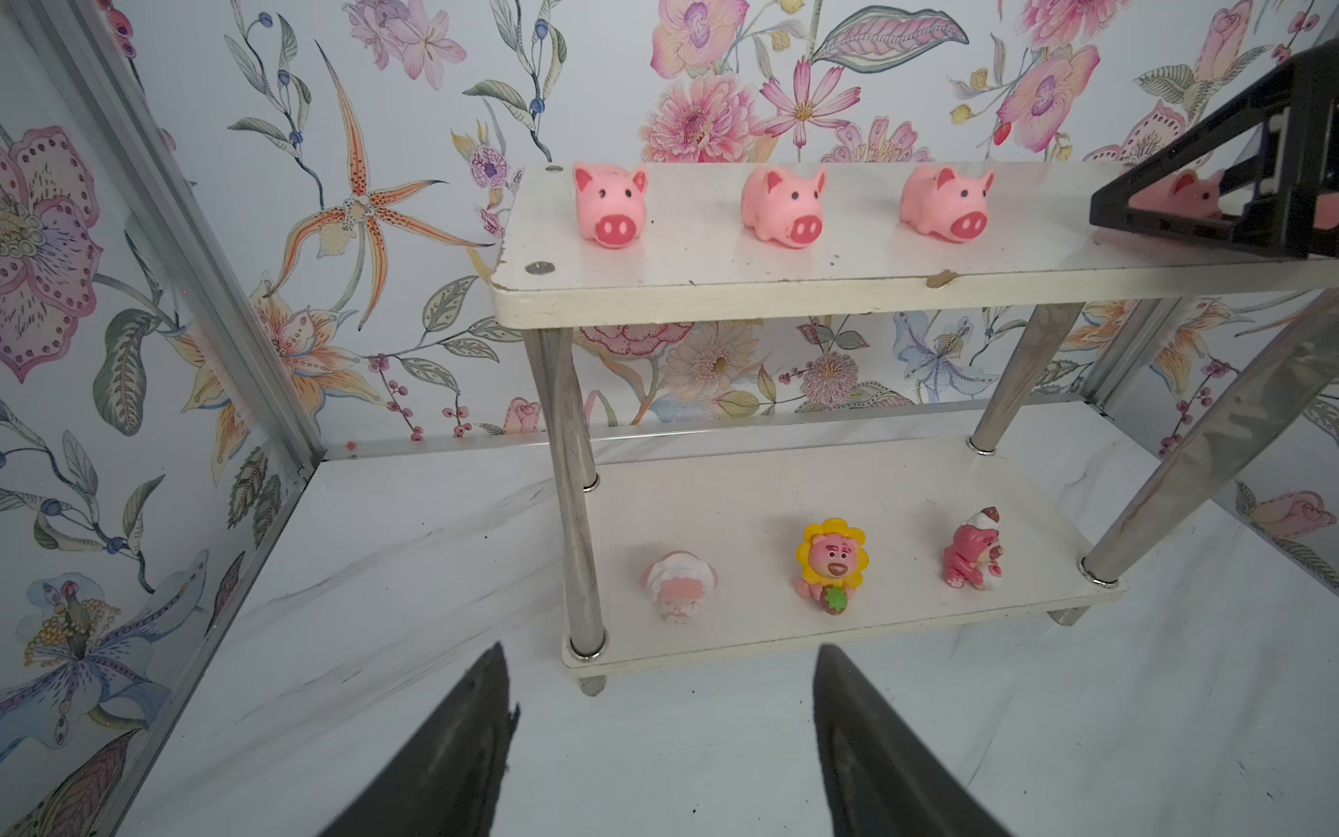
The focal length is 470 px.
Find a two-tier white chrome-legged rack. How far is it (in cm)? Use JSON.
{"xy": [732, 507], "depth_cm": 47.0}
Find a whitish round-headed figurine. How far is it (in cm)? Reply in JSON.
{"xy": [681, 577], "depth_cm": 34.8}
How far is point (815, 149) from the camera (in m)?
0.517
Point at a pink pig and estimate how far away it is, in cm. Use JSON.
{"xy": [611, 193], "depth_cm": 19.9}
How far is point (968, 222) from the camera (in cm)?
22.1
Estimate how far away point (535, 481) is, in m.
0.575
